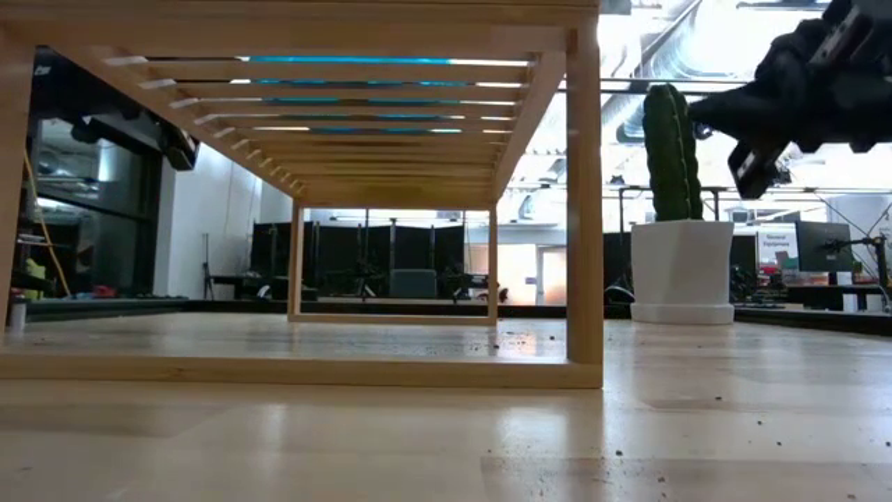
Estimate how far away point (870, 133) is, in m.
0.366
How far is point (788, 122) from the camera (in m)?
0.362
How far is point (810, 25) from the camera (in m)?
0.385
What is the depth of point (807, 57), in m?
0.388
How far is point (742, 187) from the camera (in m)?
0.452
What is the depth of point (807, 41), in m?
0.391
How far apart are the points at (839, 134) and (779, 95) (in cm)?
5.8
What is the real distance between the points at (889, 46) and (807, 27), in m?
0.064
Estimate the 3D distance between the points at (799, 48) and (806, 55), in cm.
0.9
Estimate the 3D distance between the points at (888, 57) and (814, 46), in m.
0.065
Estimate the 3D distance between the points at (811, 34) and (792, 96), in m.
0.081
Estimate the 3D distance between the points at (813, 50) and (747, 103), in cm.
8.4
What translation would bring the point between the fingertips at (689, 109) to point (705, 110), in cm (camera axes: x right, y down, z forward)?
0.8, 0.4, -1.1
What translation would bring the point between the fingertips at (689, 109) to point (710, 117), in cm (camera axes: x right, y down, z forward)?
1.4, 0.9, -0.7
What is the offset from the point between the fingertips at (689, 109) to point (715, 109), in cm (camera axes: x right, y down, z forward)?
1.4, 0.4, -1.4
